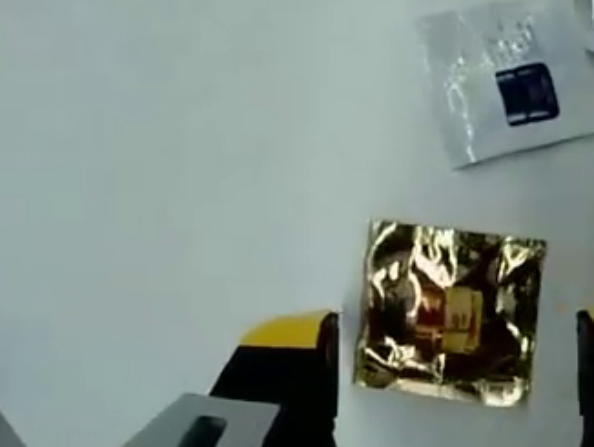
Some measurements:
the depth at pixel (494, 298)?
A: 3.4 cm
B: 6.3 cm
C: 11.9 cm
C
the depth at pixel (221, 97)?
A: 17.2 cm
B: 8.1 cm
A
the depth at pixel (574, 210)?
A: 21.7 cm
B: 10.8 cm
B
the depth at pixel (511, 68)?
A: 11.8 cm
B: 20.7 cm
A
the depth at pixel (276, 234)?
A: 32.9 cm
B: 147.4 cm
C: 15.5 cm
D: 69.6 cm
C
the depth at pixel (556, 137)?
A: 16.3 cm
B: 11.1 cm
C: 7.5 cm
B
